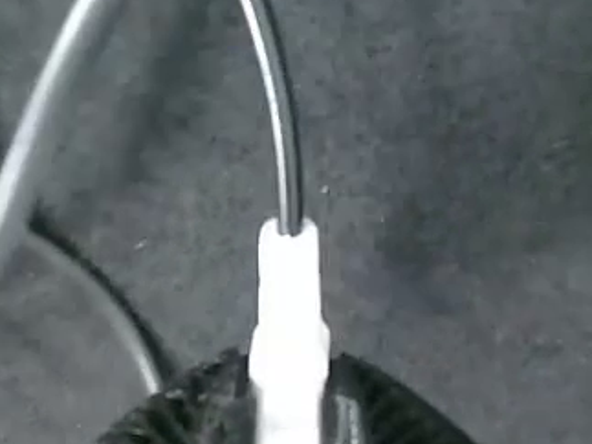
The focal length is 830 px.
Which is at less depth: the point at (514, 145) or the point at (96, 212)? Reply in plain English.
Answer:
The closer one is the point at (514, 145).
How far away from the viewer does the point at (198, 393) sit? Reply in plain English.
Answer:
Looks like 123 millimetres.
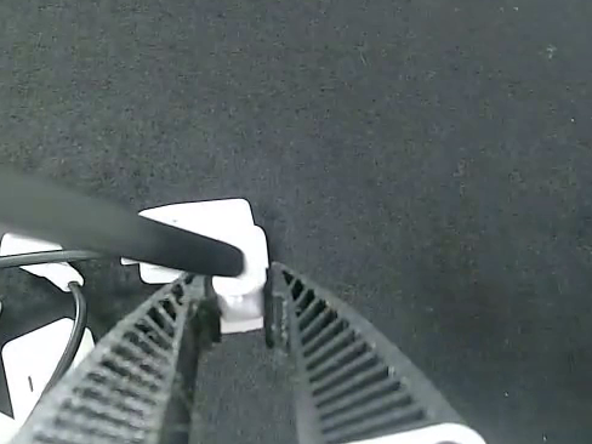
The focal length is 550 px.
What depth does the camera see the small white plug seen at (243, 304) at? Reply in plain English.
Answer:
Roughly 129 millimetres.
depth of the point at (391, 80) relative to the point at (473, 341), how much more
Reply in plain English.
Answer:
by 59 millimetres
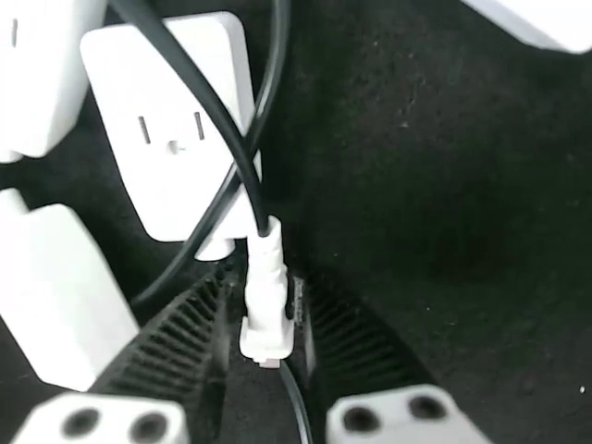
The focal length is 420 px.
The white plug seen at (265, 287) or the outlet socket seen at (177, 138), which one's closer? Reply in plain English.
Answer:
I'd say the outlet socket.
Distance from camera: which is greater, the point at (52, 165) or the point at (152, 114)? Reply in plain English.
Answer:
The point at (52, 165), I'd say.
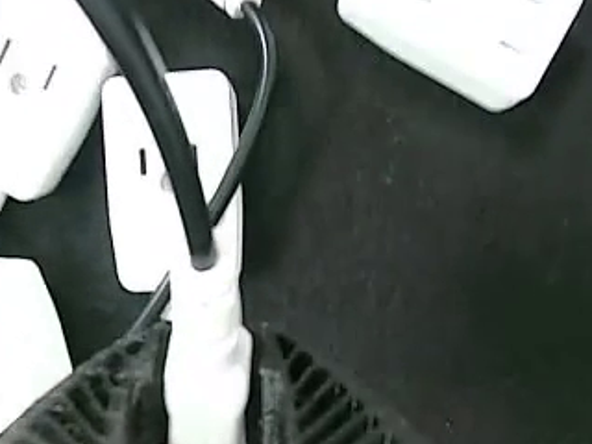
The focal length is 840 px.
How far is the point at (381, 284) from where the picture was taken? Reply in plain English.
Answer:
Its depth is about 204 millimetres.
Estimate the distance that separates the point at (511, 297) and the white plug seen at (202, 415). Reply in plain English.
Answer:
Around 105 millimetres.
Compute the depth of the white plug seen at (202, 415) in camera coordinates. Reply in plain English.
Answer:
123 millimetres or so.
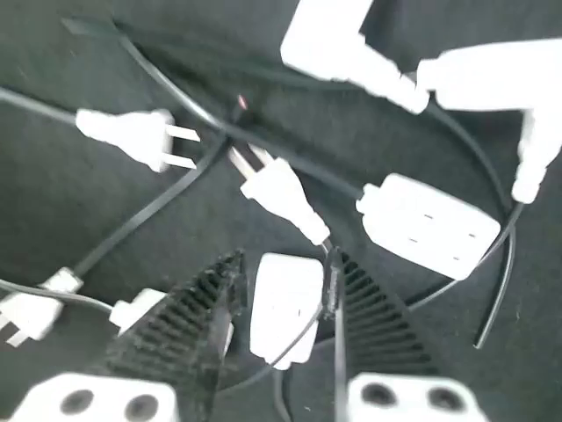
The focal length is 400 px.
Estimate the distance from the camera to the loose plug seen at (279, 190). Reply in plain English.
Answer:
Estimated at 164 millimetres.
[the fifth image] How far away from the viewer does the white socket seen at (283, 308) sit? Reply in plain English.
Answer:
183 millimetres or so.
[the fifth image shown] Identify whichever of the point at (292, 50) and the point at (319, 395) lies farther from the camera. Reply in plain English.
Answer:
I think the point at (319, 395).
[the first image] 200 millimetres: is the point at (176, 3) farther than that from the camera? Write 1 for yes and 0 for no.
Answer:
0
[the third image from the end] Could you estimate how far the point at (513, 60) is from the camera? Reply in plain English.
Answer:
That's 95 millimetres.
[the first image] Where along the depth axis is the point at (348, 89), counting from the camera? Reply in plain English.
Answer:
119 millimetres or so.
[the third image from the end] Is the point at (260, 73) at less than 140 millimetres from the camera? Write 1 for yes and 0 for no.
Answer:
1
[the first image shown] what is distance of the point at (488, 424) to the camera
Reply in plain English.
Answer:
The point at (488, 424) sits about 169 millimetres away.
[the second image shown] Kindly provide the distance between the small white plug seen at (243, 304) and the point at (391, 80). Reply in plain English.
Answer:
It's about 192 millimetres.
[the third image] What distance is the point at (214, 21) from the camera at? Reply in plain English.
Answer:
80 millimetres, roughly.
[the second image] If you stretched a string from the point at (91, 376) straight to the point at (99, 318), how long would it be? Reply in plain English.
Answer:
They're about 145 millimetres apart.
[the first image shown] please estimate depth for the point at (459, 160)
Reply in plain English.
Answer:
Maybe 124 millimetres.
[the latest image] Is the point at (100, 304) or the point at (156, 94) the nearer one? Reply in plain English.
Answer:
Closer: the point at (156, 94)
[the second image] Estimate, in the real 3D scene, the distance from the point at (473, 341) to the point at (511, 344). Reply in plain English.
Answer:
approx 15 millimetres
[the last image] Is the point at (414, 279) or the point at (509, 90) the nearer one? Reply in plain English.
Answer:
The point at (509, 90), by the look of it.
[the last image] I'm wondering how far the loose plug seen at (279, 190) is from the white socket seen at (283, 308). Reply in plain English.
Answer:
Close to 57 millimetres.
